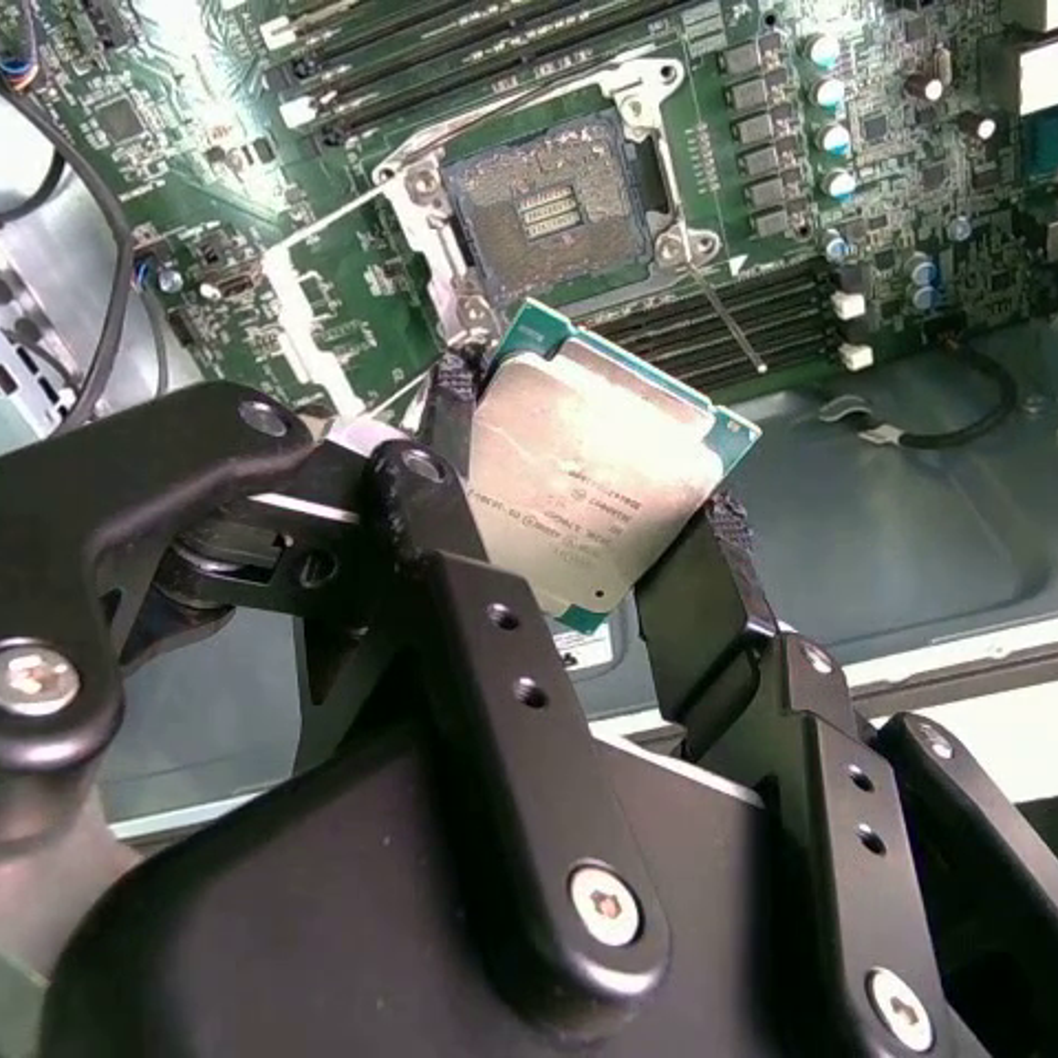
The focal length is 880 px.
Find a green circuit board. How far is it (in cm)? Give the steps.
Location: (569, 153)
Endpoints: (126, 206), (1019, 206)
Size in pixels = 1019 - 126 = 893 px
Real size ≈ 29.9 cm
Distance from the camera = focal length · real size / size in pixels = 880 · 29.9 / 893 = 29.5 cm
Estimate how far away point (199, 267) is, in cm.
30.6
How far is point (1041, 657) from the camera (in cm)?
20.2
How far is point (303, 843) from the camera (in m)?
0.064
